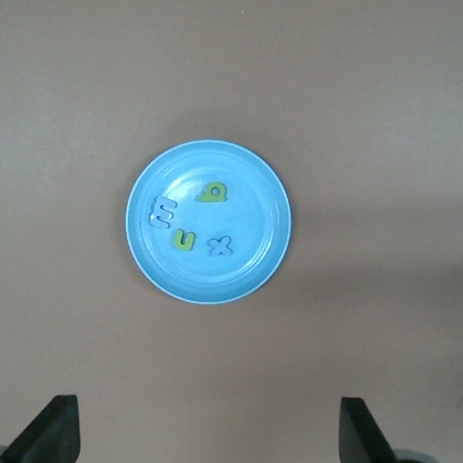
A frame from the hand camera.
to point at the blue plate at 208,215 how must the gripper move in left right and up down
Left 3 cm and up 8 cm
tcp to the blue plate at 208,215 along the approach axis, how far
Approximately 40 cm
